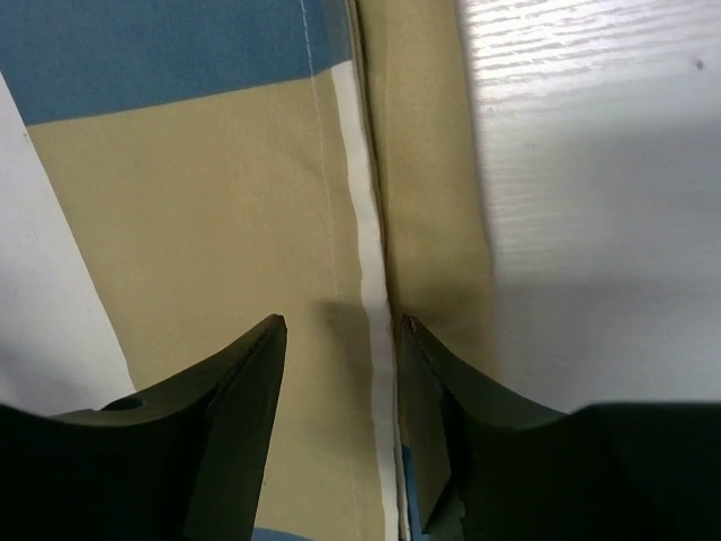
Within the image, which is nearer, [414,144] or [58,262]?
[414,144]

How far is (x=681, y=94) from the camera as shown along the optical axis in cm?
11.4

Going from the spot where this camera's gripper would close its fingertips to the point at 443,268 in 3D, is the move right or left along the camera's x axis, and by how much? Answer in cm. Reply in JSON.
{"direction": "right", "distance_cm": 3.4}

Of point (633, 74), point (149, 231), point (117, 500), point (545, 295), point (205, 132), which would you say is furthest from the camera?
point (149, 231)

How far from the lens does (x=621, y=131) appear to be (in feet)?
0.397

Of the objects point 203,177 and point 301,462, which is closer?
point 203,177

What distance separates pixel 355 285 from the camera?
0.165m

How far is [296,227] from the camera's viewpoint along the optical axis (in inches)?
6.68

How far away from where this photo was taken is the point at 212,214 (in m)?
0.185

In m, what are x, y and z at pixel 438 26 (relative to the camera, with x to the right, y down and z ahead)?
(0.023, -0.074, 0.129)

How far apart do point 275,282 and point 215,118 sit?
0.223ft

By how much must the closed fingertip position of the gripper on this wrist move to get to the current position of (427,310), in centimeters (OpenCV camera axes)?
(3.0, -0.5, 0.7)

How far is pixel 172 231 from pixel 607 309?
6.91 inches

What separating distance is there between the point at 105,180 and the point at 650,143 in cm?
21.7

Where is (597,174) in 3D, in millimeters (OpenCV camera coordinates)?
(69, -30, 127)

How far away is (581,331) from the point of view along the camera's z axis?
0.143 meters

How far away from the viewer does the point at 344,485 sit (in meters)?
0.200

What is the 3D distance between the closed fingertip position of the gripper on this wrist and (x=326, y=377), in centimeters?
4.7

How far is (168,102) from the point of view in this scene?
17.6 cm

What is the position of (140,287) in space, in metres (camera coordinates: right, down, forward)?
(-0.110, 0.005, 0.219)

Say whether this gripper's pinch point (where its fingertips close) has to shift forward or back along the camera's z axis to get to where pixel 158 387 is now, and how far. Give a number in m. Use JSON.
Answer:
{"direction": "back", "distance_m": 0.062}

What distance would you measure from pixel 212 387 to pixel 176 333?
147 mm

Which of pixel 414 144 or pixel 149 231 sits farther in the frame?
pixel 149 231

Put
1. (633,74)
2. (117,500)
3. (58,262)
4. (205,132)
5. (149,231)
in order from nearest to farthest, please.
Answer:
1. (117,500)
2. (633,74)
3. (205,132)
4. (149,231)
5. (58,262)

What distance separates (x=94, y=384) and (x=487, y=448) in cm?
27.9

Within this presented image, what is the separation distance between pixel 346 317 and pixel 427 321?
33 millimetres

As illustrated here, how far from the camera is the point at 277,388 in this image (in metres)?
0.136
